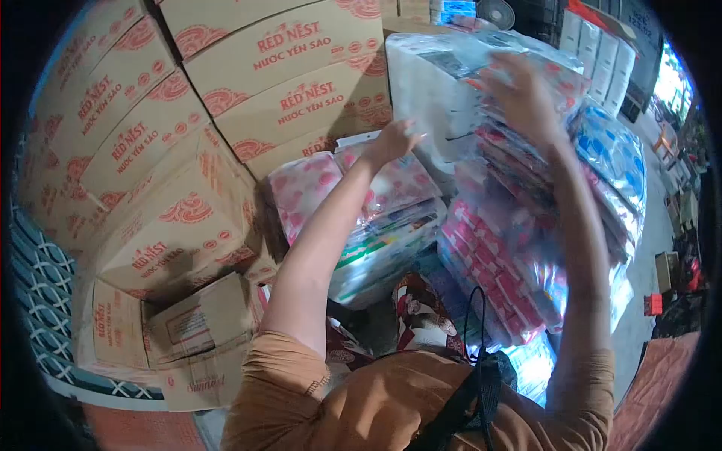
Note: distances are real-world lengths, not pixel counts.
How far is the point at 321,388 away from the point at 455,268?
22.05 inches

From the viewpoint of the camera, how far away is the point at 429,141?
0.61 meters

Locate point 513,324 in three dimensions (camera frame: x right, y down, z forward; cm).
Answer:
(36.4, 24.6, 44.0)

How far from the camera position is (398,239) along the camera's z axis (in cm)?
67.9

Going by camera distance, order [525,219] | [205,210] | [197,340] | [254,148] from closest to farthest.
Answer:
[525,219]
[205,210]
[197,340]
[254,148]

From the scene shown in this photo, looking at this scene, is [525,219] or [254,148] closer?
[525,219]

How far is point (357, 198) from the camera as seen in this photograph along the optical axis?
32.9 centimetres

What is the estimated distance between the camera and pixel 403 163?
647mm

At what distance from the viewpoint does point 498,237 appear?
0.43 metres

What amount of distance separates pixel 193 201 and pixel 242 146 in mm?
321

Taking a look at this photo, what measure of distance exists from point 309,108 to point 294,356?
70.4 cm

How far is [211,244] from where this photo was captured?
530mm

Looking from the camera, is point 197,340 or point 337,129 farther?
point 337,129

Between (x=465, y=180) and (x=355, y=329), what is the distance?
798 mm

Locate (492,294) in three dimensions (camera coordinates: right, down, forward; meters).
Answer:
(0.320, 0.176, 0.495)

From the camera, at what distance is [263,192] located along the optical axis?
877 mm

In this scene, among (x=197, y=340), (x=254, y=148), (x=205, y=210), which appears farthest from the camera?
(x=254, y=148)

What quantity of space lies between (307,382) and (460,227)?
0.50 m

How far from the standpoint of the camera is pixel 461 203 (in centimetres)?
51.8

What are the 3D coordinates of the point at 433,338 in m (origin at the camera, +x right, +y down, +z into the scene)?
(0.169, 0.279, 0.495)

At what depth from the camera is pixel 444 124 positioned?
0.52 meters

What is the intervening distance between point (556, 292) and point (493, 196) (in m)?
0.24

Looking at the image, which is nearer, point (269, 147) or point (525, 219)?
point (525, 219)
